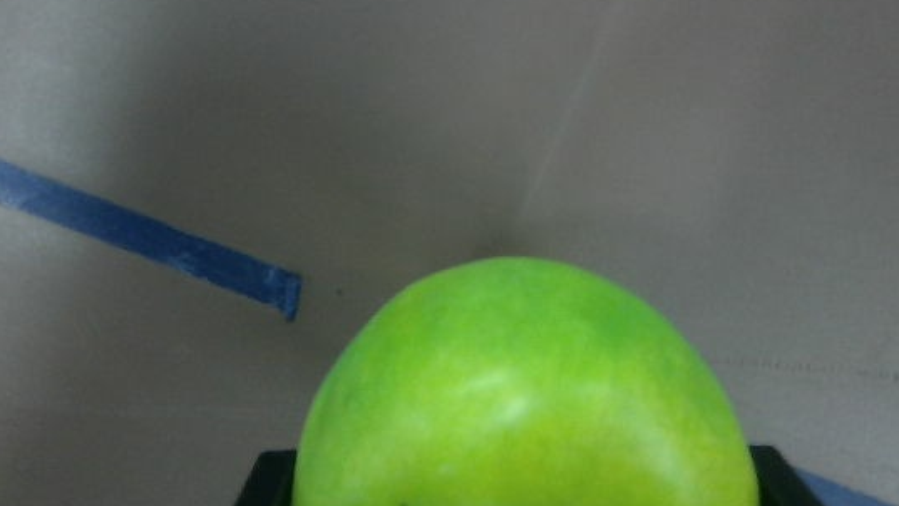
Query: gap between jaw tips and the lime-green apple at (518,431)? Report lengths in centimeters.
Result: About 3.9 cm
